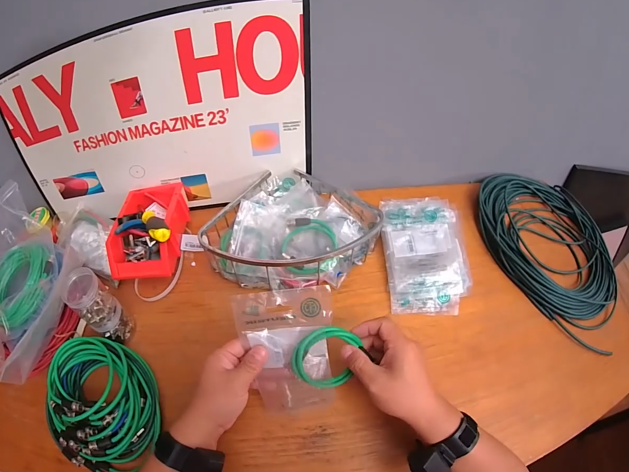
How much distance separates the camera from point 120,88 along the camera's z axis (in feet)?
1.373

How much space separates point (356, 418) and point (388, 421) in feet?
0.153

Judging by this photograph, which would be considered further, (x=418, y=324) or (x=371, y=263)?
(x=371, y=263)

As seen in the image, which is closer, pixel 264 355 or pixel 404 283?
pixel 264 355

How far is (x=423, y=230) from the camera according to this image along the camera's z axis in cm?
55.7

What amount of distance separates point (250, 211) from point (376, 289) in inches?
9.70

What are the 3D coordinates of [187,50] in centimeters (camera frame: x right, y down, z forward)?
(-18.9, -27.7, 40.1)

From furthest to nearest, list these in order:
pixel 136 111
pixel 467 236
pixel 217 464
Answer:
pixel 467 236
pixel 136 111
pixel 217 464

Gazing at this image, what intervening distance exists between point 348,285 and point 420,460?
0.313 m

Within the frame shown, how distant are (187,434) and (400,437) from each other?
27.9 cm

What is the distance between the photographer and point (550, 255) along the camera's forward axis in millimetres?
567

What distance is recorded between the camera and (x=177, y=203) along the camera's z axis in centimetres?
54.5

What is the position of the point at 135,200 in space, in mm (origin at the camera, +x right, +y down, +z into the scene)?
(-350, -67, 563)

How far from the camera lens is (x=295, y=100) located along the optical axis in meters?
0.501

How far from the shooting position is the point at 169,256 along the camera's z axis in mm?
486

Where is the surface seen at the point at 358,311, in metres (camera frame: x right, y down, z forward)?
(0.069, 0.118, 0.498)

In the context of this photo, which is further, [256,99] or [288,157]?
[288,157]

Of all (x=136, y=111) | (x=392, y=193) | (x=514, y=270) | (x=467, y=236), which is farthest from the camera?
(x=392, y=193)

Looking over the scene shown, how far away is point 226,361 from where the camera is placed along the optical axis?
0.347 m

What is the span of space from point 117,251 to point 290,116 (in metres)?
0.386

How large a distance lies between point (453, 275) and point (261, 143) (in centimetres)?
40.2

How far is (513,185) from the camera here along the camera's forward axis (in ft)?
2.284

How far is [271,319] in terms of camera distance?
0.369 metres
